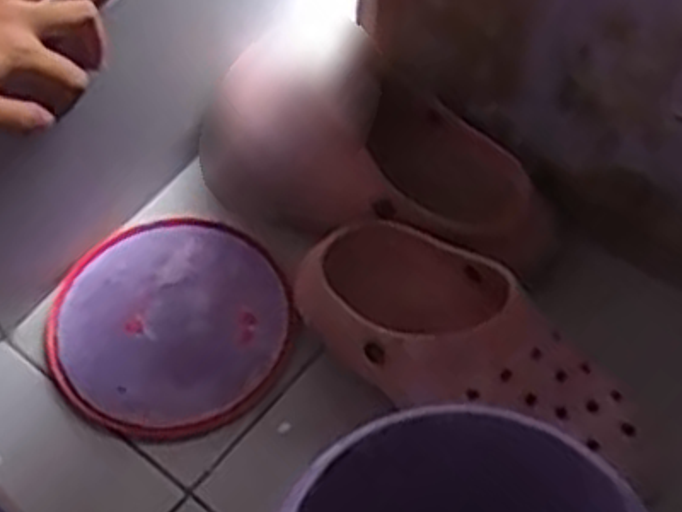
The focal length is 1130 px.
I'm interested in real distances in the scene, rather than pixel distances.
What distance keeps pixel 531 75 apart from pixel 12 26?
330 millimetres

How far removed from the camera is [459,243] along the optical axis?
74.4 cm

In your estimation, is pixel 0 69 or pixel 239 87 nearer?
pixel 0 69

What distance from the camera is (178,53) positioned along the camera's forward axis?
86.0cm

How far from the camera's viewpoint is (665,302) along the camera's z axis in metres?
0.790

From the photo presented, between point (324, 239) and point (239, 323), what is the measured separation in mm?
84

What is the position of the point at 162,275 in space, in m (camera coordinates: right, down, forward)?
(-0.130, 0.014, 0.816)

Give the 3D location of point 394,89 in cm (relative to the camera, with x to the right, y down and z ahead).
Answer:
(3.8, -11.8, 80.5)

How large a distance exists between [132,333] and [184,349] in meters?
0.041

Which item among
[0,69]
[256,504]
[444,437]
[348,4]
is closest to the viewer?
[444,437]

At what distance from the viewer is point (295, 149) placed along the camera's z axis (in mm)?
812

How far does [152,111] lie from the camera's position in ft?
2.842

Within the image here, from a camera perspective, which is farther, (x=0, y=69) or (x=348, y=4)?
(x=348, y=4)

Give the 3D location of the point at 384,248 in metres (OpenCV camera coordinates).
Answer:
(0.029, -0.005, 0.769)

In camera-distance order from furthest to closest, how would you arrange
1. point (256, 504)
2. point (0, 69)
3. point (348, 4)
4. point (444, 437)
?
point (348, 4) → point (256, 504) → point (0, 69) → point (444, 437)

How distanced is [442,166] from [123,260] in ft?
0.794

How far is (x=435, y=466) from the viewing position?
22.65 inches

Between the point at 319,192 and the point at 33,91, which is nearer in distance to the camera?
the point at 33,91

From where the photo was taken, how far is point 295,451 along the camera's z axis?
736mm

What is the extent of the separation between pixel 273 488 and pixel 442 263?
183 millimetres

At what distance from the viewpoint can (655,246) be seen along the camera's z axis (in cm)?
77.6

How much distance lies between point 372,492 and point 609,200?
0.947 feet

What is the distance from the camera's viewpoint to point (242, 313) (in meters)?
0.791
